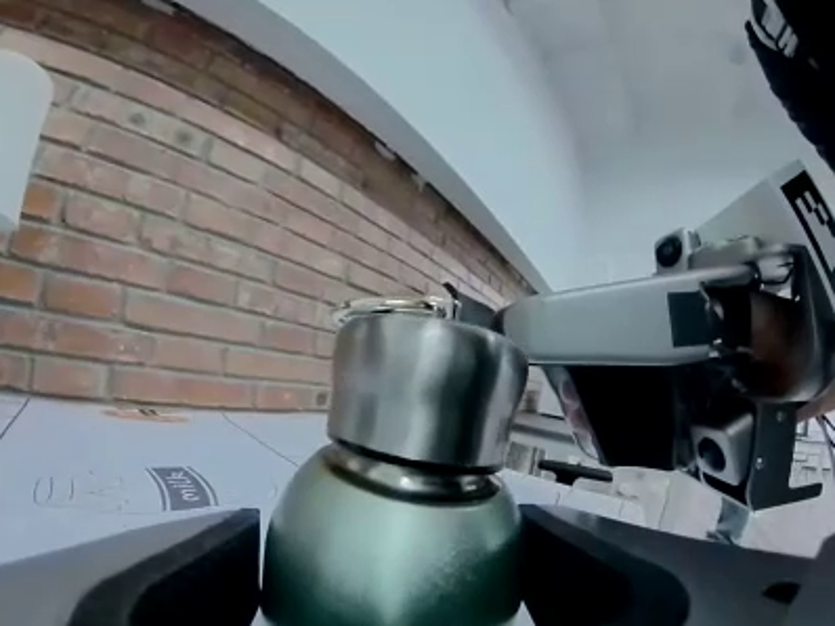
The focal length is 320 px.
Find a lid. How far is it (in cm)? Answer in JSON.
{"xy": [426, 379], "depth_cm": 7.3}
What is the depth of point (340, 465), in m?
0.081
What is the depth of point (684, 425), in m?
0.119
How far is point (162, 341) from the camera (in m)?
0.438
